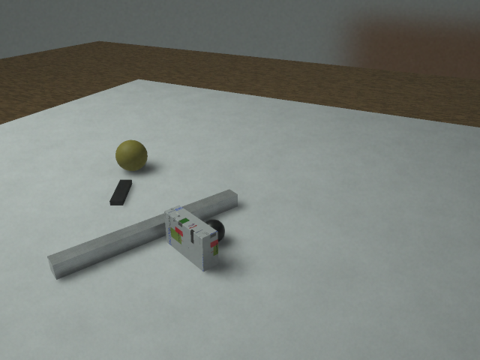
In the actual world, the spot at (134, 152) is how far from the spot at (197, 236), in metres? ~0.289 metres
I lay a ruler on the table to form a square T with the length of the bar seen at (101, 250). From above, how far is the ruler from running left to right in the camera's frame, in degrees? ~51 deg
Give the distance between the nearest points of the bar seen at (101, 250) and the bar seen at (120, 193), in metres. ~0.090 metres
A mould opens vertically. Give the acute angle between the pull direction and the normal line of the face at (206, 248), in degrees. ~90 deg
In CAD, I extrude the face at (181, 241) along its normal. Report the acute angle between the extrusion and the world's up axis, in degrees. ~90 deg
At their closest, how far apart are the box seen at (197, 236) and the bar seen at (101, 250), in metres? ~0.014 metres
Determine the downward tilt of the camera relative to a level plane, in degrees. ~28 deg
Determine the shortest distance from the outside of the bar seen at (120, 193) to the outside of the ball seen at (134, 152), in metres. ~0.031 metres
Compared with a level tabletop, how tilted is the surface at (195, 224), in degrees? ~0 deg
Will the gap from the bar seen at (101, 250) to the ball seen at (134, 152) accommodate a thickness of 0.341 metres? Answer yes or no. No
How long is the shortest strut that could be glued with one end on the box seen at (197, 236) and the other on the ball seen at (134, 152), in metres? ~0.209 metres
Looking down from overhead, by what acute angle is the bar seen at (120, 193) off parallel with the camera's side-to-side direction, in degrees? ~88 deg
